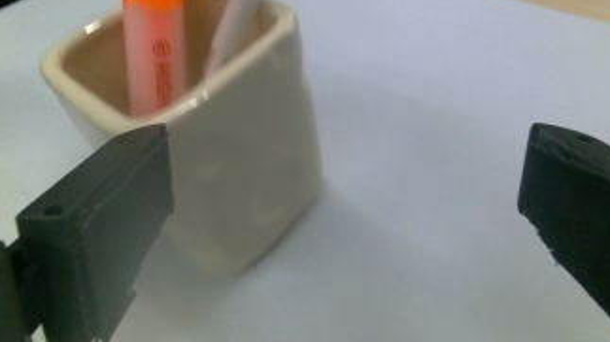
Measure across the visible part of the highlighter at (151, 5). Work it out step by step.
Physical size ≈ 2.3 cm
Edge pixels: (123, 7), (182, 4)
Size in pixels = √((182 − 123)² + (7 − 4)²) = 59 px
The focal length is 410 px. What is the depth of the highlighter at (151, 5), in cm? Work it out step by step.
Depth = focal length × physical size / size in pixels = 410 × 2.3 / 59 = 16.0 cm
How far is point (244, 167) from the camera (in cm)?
15.2
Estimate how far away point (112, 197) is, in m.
0.069
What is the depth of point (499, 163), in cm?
22.1
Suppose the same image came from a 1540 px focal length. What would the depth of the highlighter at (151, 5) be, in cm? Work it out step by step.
Depth = focal length × physical size / size in pixels = 1540 × 2.3 / 59 = 60.0 cm
